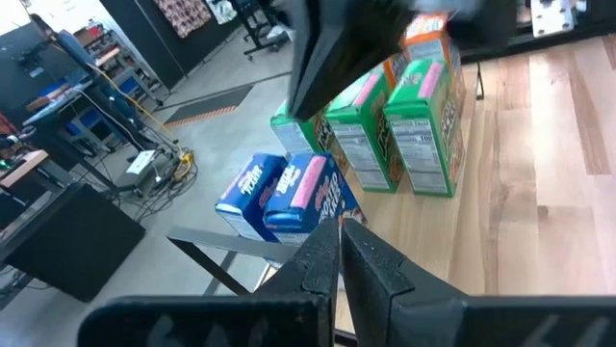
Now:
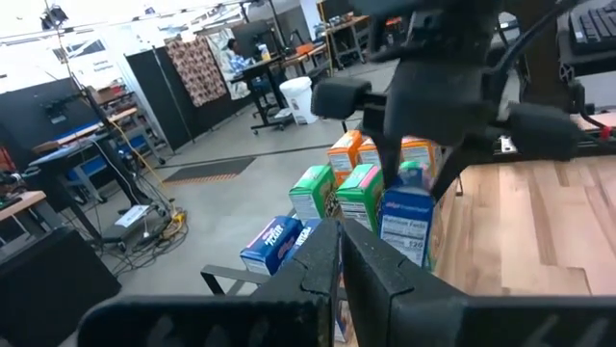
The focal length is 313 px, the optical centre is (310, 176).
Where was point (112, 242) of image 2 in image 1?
[127, 190]
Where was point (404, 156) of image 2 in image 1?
[411, 56]
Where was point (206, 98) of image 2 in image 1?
[191, 27]
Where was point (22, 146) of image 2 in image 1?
[10, 105]
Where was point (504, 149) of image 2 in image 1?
[537, 33]
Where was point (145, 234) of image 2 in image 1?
[157, 178]
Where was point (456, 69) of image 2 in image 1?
moved
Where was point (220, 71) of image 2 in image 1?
out of view
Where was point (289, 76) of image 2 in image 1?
out of view
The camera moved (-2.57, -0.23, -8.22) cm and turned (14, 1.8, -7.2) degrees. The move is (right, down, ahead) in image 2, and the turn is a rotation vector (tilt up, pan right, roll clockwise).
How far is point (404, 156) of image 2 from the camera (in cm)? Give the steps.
Same point in image 1: (411, 56)
Lens distortion: small
With the camera's turn undone = (411, 56) rotated by (-14, -1.8, 7.2) degrees = (404, 150)
Shift in y = 150 - 156 = -6 px, too small to triangulate
Estimated depth ≈ 47.4 cm
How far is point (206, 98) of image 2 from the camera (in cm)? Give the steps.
Same point in image 1: (191, 27)
Lens distortion: small
With the camera's turn undone = (191, 27) rotated by (-14, -1.8, 7.2) degrees = (204, 98)
Shift in x = 204 - 206 = -2 px, too small to triangulate
Estimated depth ≈ 579.4 cm
